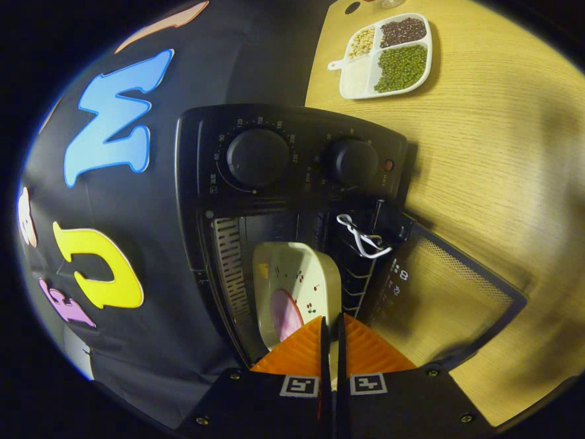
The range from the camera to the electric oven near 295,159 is 5 inches.
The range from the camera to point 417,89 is 5 inches.
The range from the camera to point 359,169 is 5 inches.
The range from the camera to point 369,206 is 6 inches.
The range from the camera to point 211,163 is 4 inches.
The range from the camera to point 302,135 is 5 inches.
